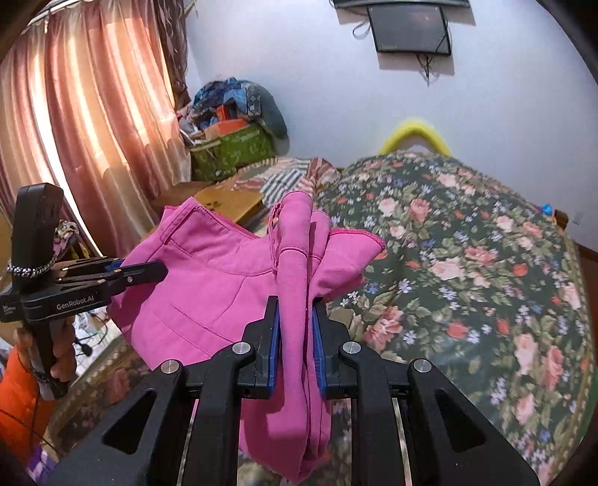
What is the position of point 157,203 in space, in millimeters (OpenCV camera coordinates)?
(-763, -251, 1123)

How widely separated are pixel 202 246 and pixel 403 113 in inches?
51.46

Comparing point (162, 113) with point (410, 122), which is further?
point (162, 113)

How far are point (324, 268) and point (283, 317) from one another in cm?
3.2

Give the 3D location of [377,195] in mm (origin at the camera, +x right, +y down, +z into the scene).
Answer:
(186, -115, 475)

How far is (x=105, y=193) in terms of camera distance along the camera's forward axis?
3.584 feet

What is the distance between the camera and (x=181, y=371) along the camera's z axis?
0.204 feet

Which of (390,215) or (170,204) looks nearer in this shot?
(390,215)

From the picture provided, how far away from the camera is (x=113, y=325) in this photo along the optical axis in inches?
21.01

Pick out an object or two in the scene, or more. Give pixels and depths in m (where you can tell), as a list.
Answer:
- green bag (231,149): 1.332 m
- pants (209,280)
- flowered cover (467,261): 0.272 m

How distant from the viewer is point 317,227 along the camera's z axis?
0.431 ft

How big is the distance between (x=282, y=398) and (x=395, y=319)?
186mm

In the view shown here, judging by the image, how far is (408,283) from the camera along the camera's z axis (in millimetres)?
265

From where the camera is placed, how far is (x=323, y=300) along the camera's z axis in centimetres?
11.2

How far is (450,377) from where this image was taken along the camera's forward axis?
16.7 centimetres

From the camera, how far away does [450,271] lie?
27.3 cm

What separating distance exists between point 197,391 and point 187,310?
4.42 inches

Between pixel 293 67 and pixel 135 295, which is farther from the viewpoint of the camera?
pixel 293 67
